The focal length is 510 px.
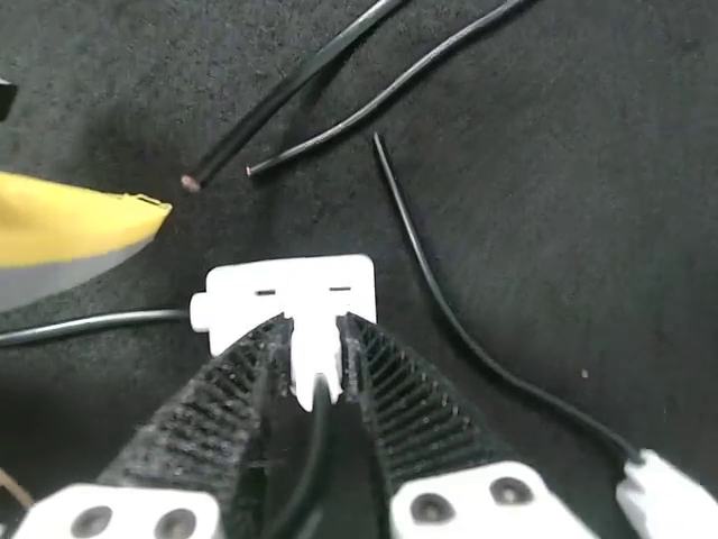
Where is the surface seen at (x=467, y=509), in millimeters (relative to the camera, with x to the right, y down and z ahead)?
(17, 36, 75)

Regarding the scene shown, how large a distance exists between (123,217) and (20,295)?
0.031 metres

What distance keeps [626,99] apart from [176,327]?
16.1 cm

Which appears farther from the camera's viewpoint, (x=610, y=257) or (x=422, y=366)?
(x=610, y=257)

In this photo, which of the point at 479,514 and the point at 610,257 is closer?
the point at 479,514

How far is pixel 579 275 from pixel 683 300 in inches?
1.28

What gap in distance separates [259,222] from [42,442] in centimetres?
10.3

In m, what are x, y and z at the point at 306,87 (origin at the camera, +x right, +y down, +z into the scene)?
(-0.015, -0.057, 0.166)

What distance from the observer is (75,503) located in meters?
0.074

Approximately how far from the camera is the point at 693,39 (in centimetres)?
16.0

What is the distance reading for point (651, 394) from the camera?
0.159 m

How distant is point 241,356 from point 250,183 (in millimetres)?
72

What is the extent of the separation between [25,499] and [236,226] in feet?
0.373

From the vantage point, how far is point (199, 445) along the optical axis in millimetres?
88

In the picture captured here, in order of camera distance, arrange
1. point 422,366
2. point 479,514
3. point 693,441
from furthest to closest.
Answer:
point 693,441
point 422,366
point 479,514

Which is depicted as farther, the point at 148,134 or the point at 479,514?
the point at 148,134

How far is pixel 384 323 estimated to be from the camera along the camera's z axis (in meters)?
0.164

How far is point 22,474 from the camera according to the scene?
16.9 centimetres

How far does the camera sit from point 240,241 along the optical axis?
16.7 centimetres

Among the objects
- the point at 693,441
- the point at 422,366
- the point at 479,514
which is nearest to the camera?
the point at 479,514

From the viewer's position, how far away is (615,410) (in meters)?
0.160

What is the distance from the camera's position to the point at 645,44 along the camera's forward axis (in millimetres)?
161

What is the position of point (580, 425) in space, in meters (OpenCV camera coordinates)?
(0.071, 0.051, 0.160)
